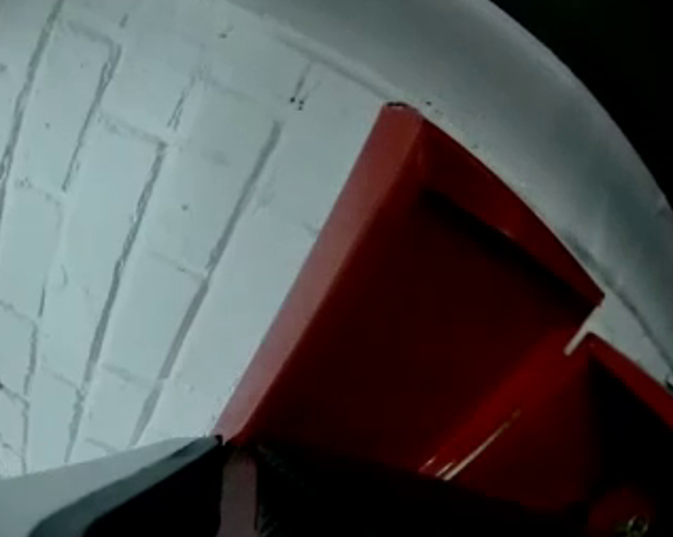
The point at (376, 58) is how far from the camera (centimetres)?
18.1
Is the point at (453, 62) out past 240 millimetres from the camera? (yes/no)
no
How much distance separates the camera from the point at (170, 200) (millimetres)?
195
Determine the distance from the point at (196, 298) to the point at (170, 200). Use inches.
2.9
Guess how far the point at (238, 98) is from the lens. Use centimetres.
18.3
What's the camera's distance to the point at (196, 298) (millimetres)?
220
